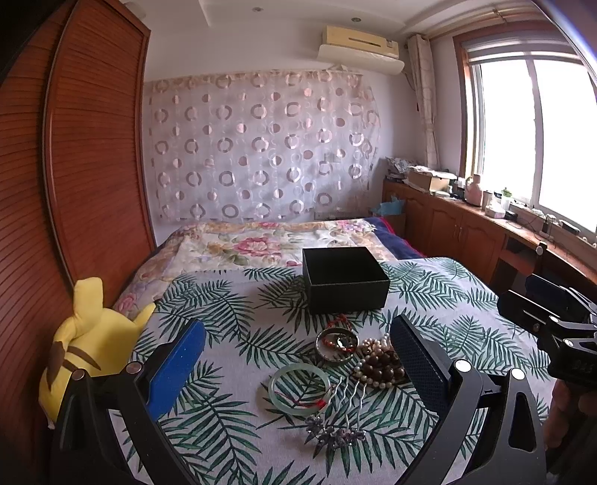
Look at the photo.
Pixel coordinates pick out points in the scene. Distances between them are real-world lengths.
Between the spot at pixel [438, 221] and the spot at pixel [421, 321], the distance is 153.5 cm.
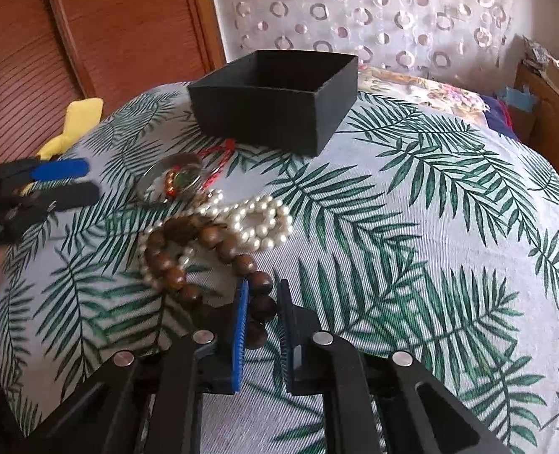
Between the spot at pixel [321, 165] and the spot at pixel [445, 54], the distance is 201.2 cm.
